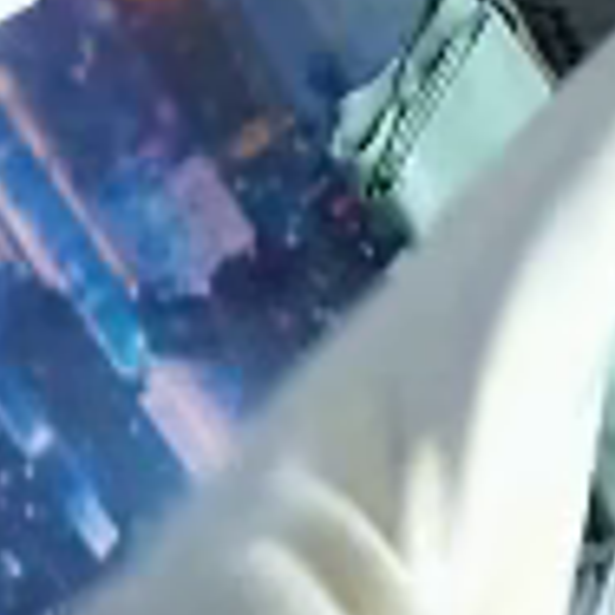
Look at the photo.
Estimate how far from the lens the point at (493,114) is. Answer: 0.942 m
Can you tell me whether the point at (101,271) or the point at (336,153) is closer to the camera? Answer: the point at (101,271)
how far between the point at (336,153) and the point at (291,186) Answer: 0.063 m
Could you estimate how far the point at (88,179) is from the camera? Answer: 0.664 m
Find the distance between the point at (310,101) and the camera. Answer: 0.857 m
camera to the point at (291,186) distance pls Answer: 0.806 m
What's the depth to the point at (343,251)? Answer: 0.828 m
